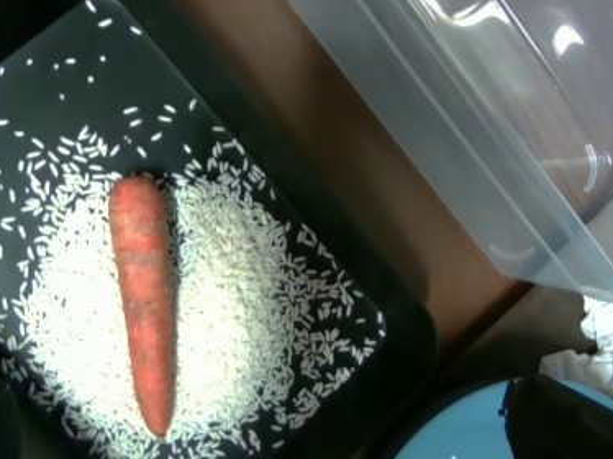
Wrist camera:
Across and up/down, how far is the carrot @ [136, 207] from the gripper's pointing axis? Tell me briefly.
You'd move 5.8 centimetres to the left and 3.5 centimetres down.
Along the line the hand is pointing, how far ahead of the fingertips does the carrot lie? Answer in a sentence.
The approach-axis offset between the TCP and the carrot is 15.9 centimetres.
